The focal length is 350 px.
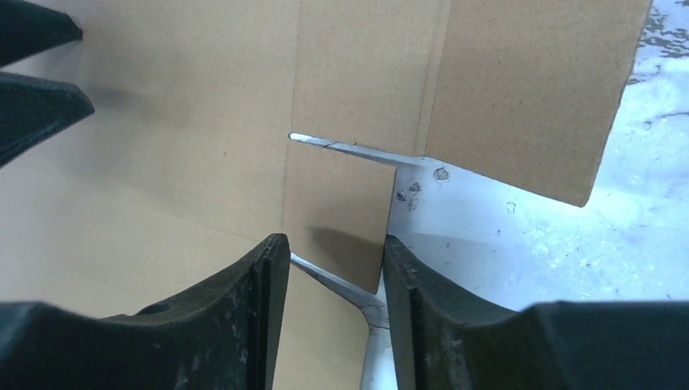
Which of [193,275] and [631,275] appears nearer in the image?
[631,275]

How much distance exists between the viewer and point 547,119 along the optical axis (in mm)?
117

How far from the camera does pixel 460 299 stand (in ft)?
0.258

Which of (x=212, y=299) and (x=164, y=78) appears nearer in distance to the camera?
(x=212, y=299)

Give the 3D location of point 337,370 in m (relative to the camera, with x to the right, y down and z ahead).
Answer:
(-0.005, 0.090, 0.182)

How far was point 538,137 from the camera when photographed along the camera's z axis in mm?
120

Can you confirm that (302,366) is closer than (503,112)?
No

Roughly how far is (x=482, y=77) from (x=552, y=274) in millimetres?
77

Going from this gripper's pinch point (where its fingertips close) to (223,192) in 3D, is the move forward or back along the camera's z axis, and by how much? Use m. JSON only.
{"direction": "forward", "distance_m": 0.037}

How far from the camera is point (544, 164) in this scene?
12.1 cm

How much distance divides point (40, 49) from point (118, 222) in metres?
0.107

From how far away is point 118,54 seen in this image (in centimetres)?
19.5

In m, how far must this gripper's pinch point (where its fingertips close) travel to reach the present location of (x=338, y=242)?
0.013

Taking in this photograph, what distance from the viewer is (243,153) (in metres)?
0.175

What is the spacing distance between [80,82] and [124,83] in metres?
0.040

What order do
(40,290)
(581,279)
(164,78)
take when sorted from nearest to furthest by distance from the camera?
(581,279), (164,78), (40,290)

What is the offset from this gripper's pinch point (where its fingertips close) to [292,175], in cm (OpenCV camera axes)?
(-2.0, -2.9, 1.6)

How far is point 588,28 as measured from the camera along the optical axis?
10.8 cm

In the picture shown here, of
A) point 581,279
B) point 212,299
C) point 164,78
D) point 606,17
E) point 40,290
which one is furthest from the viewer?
point 40,290

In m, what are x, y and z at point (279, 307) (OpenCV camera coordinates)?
(-0.024, 0.039, 0.126)

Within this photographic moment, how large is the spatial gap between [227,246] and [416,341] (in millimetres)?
145

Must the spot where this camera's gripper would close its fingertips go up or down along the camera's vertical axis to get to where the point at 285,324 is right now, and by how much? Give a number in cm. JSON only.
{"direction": "down", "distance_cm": 5.0}

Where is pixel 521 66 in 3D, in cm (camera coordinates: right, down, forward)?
(5.8, -4.4, 11.7)

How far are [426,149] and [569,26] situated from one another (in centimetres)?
5.9

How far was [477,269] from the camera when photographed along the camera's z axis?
142mm

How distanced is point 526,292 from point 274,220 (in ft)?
0.381

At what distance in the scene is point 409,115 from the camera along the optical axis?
0.450 feet
